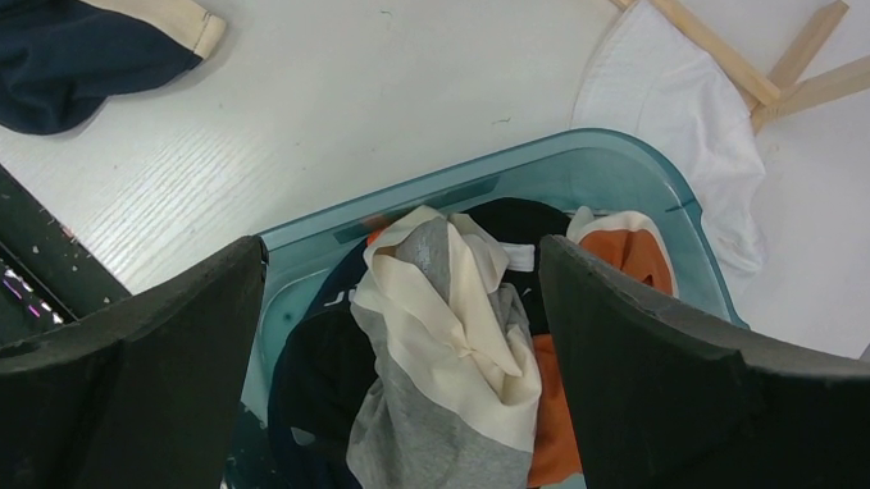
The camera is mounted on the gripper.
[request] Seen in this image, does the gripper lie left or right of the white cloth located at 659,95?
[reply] left
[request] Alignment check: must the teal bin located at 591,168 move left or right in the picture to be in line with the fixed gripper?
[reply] left
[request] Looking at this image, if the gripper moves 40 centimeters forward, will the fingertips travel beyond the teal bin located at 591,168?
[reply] yes
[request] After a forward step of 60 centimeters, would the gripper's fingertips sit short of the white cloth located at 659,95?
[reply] no
